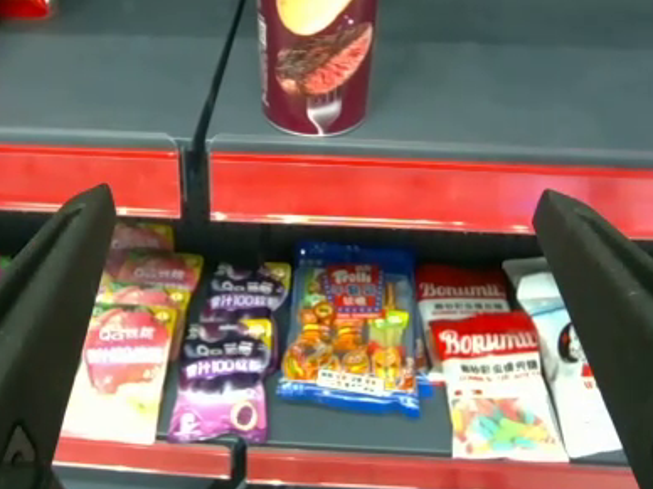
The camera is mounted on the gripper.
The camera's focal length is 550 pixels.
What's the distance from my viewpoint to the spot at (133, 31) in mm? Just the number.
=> 412
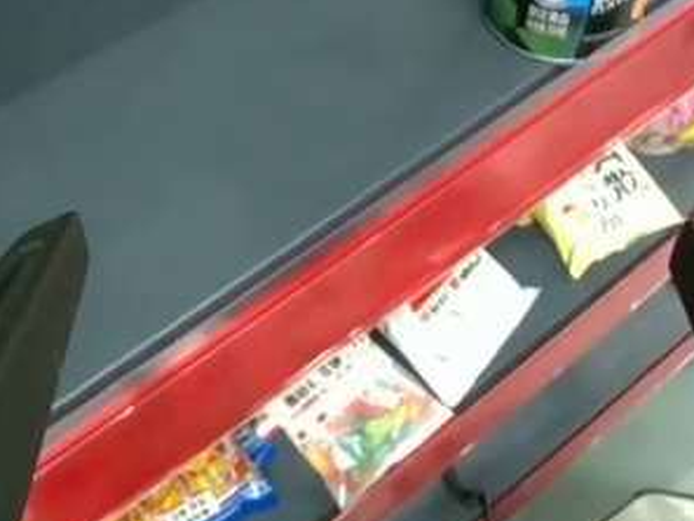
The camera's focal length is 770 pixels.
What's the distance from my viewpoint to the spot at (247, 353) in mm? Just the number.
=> 271
